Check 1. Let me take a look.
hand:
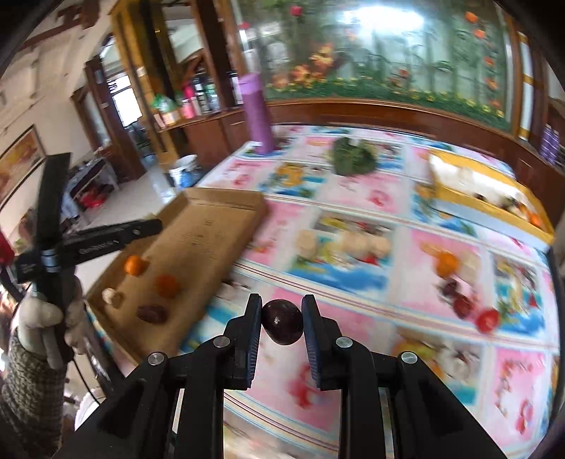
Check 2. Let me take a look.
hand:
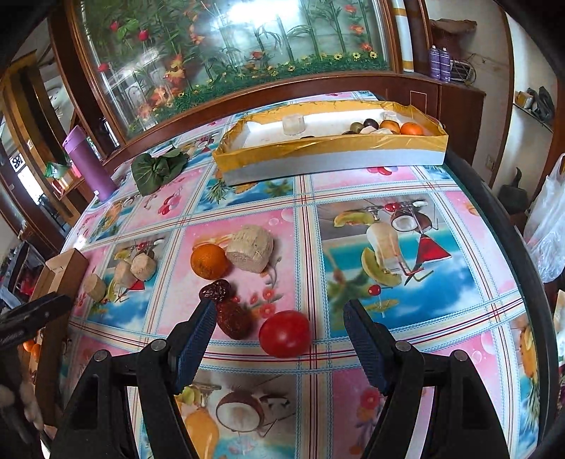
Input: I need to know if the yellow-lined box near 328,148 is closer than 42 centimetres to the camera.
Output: Yes.
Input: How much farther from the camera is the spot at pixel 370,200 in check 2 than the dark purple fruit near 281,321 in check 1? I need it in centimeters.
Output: 8.7 centimetres.
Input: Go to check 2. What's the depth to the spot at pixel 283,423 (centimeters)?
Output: 9.8 centimetres.
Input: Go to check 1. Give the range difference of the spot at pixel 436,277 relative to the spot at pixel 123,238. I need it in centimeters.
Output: 5.0 centimetres.
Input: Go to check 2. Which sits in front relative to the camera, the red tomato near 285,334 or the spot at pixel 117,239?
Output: The red tomato near 285,334.
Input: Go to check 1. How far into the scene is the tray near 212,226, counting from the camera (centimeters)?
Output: 35.6 centimetres.
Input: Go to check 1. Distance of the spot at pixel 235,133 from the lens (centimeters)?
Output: 143.0 centimetres.
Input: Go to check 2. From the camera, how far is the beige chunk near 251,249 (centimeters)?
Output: 15.8 centimetres.
